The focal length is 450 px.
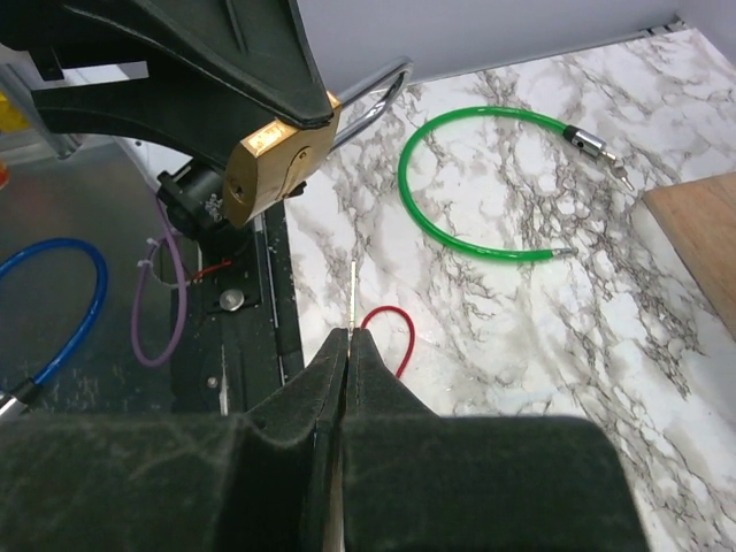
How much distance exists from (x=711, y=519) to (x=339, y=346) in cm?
46.0

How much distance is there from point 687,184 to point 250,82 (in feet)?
1.971

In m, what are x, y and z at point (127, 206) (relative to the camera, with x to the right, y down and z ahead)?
(-0.351, -0.103, 0.644)

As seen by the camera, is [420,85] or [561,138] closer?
[561,138]

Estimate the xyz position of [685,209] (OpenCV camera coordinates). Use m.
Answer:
(0.384, -0.084, 0.544)

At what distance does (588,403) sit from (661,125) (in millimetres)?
430

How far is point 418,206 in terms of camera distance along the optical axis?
0.598 metres

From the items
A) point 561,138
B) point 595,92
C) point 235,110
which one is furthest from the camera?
point 595,92

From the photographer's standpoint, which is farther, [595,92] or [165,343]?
[595,92]

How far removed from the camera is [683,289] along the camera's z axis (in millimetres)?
507

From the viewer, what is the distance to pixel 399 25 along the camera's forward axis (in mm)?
684

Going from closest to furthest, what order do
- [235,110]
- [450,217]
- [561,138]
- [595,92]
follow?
[235,110], [450,217], [561,138], [595,92]

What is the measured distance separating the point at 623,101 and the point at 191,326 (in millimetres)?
681

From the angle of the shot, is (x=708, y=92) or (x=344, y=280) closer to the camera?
(x=344, y=280)

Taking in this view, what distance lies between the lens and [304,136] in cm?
16.6

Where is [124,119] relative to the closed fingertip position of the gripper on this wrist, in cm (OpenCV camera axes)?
(-10.6, -9.2, 5.5)

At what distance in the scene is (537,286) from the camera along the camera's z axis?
52.5 centimetres

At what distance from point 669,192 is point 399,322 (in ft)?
1.238

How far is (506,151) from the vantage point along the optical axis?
634 mm

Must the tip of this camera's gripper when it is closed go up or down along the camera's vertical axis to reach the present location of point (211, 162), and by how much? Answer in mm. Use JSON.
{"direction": "up", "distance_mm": 74}

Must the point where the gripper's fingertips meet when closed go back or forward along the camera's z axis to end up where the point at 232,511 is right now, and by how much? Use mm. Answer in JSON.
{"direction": "back", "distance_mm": 114}

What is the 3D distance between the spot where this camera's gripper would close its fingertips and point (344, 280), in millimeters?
405

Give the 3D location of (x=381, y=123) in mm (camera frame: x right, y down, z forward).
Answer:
(15, -234, 683)

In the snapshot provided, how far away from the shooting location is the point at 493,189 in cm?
60.2

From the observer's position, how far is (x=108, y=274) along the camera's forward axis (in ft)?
1.923

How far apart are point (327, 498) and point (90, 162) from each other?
79.5 cm

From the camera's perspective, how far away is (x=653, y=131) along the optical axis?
0.627 metres
